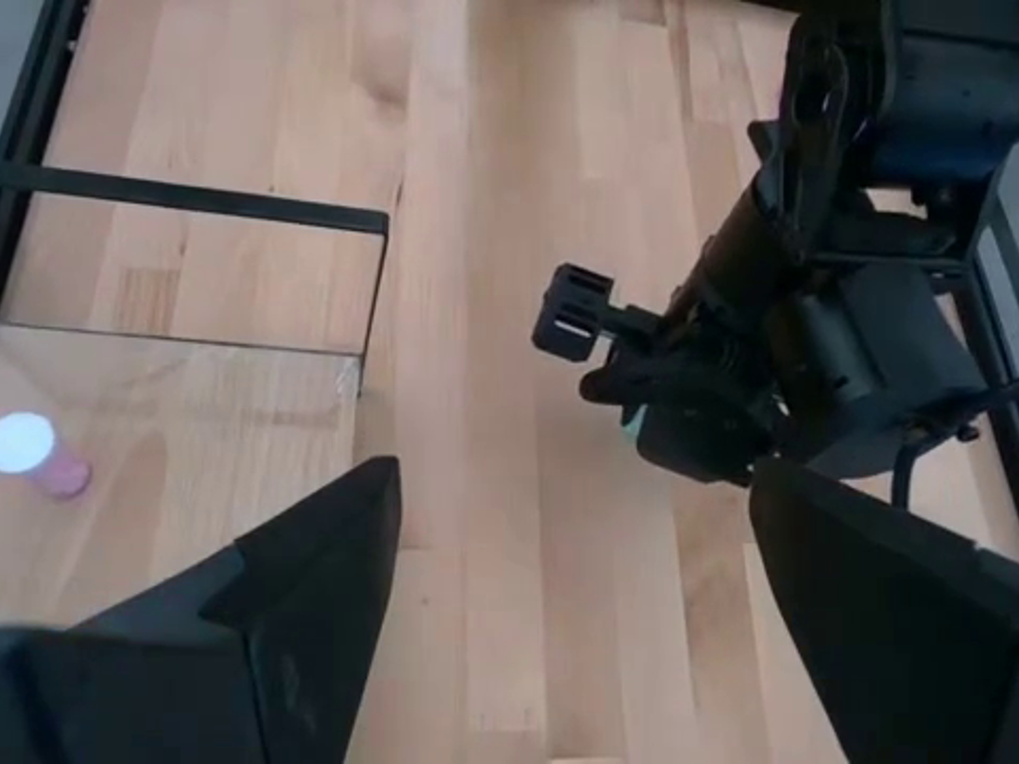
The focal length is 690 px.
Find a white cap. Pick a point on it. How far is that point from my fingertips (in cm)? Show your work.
Where the fingertips would meet: at (569, 495), depth ≈ 10.9 cm
White cap: at (20, 436), depth ≈ 28.7 cm
Forward = object depth - fingertip depth = 28.7 - 10.9 = 17.8 cm
Right of the fingertips ≈ -21.3 cm
Down from the fingertips ≈ 0.6 cm
Distance = √(forward² + right² + down²) = √(17.8² + (-21.3)² + 0.6²) = 27.8 cm
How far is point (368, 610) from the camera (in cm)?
10.0
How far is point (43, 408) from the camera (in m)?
0.351
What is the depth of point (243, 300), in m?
0.447
